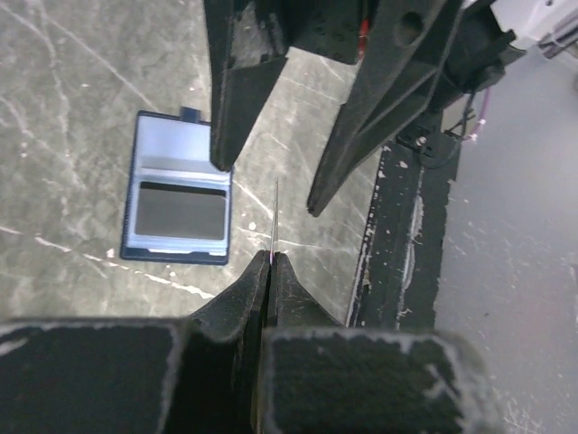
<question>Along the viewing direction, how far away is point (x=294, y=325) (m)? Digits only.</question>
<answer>0.08</answer>
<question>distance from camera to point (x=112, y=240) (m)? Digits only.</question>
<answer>0.34</answer>
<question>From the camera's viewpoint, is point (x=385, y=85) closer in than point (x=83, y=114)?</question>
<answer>Yes</answer>
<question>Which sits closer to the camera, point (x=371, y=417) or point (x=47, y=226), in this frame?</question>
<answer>point (x=371, y=417)</answer>
